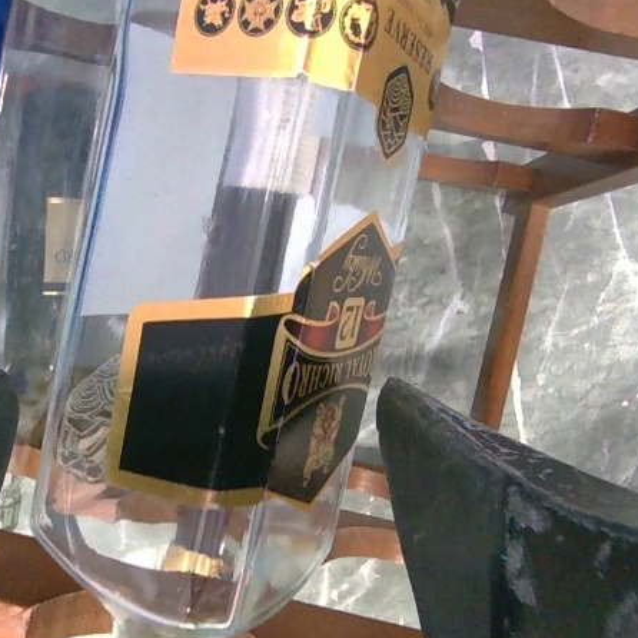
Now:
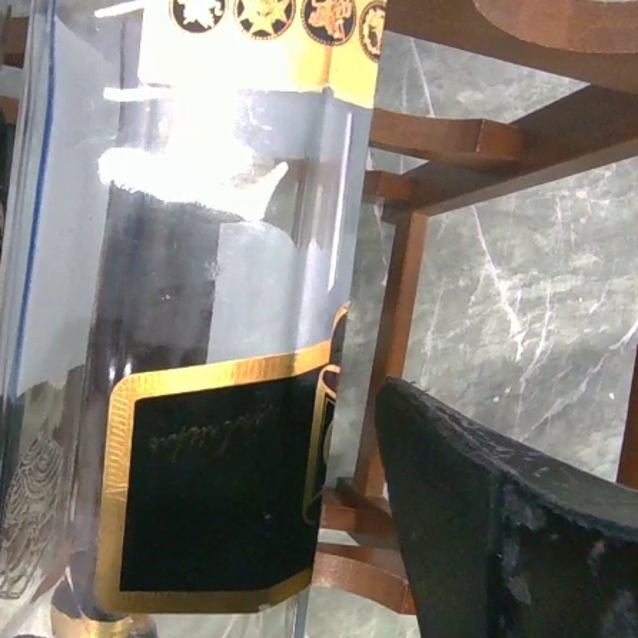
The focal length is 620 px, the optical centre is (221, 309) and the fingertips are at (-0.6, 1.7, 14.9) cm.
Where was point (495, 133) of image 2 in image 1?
[610, 122]
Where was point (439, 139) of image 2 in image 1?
[550, 129]
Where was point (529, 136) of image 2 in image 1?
out of view
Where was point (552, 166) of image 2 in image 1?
out of view
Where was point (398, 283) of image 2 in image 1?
[513, 276]
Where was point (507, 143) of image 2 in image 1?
[623, 132]
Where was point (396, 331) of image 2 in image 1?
[510, 324]
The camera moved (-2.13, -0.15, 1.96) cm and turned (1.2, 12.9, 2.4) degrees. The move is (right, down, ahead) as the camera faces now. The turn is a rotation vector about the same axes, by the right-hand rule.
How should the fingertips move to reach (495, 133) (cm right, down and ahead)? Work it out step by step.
Same point in image 1: (610, 122)
Lens distortion: small
Corrected for the turn = (610, 122) rotated by (-1.2, -12.9, -2.4) degrees = (429, 143)
Shift in x = 429 - 495 = -66 px
Pixels from centre = 429 - 221 = 208 px
Depth = (focal length × move right - pixels from centre × move ahead) / shift = (620 × (-2.13) - 208 × 1.96) / (-66) = (-1320.6 - 407.68) / (-66) = -1728.28 / (-66) = 26.2 cm
Right of the camera = (x - centre x) × depth / focal length = (495 - 221) × 26.2 / 620 = 11.6 cm
Down from the camera = (y - centre y) × depth / focal length = (133 - 309) × 26.2 / 620 = -7.4 cm
From the fingertips = (right, down, depth) - fingertips = (11.6, -7.4, 26.2) - (-0.6, 1.7, 14.9) = (12.2, -9.1, 11.3) cm
Between the fingers? no
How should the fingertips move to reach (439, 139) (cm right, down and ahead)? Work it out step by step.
Same point in image 1: (550, 129)
Lens distortion: small
Corrected for the turn = (550, 129) rotated by (-1.2, -12.9, -2.4) degrees = (380, 148)
Shift in x = 380 - 439 = -59 px
Pixels from centre = 380 - 221 = 159 px
Depth = (focal length × move right - pixels from centre × move ahead) / shift = (620 × (-2.13) - 159 × 1.96) / (-59) = (-1320.6 - 311.64) / (-59) = -1632.24 / (-59) = 27.7 cm
Right of the camera = (x - centre x) × depth / focal length = (439 - 221) × 27.7 / 620 = 9.7 cm
Down from the camera = (y - centre y) × depth / focal length = (139 - 309) × 27.7 / 620 = -7.6 cm
From the fingertips = (right, down, depth) - fingertips = (9.7, -7.6, 27.7) - (-0.6, 1.7, 14.9) = (10.3, -9.3, 12.8) cm
Between the fingers? no
